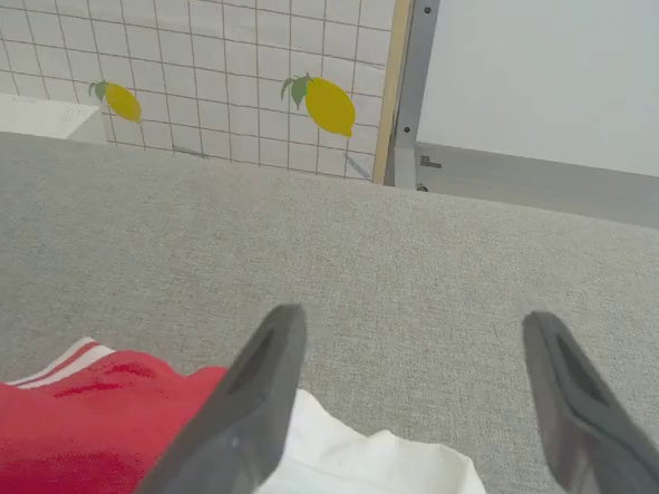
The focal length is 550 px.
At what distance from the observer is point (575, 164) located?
1116mm

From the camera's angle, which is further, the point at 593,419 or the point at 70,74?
the point at 70,74

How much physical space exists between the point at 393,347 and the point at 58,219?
0.217 m

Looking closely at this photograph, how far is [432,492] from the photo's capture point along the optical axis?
0.692 feet

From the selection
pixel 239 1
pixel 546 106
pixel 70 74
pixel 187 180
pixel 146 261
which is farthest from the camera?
pixel 546 106

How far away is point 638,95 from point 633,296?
0.846m

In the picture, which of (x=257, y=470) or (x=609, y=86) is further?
(x=609, y=86)

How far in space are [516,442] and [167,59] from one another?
833 mm

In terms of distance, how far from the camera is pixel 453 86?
105.6 centimetres

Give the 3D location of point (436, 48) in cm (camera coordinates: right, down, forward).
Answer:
(20.2, -36.8, 101.6)

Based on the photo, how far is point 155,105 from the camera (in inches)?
37.52

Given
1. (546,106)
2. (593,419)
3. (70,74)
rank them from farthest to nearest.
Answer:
(546,106), (70,74), (593,419)

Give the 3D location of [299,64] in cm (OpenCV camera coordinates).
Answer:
(-4.3, -28.4, 87.7)

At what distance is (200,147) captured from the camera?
990mm

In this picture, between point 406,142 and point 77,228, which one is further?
point 406,142

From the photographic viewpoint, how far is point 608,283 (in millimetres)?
350

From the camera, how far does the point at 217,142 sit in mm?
980

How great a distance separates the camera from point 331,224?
1.225 feet

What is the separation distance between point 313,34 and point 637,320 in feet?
2.213

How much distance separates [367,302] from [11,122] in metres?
0.813

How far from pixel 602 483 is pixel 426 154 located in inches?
46.61

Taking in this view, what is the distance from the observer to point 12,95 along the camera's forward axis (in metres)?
0.977

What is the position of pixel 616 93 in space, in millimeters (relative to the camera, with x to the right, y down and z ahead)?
(556, -299, 1014)
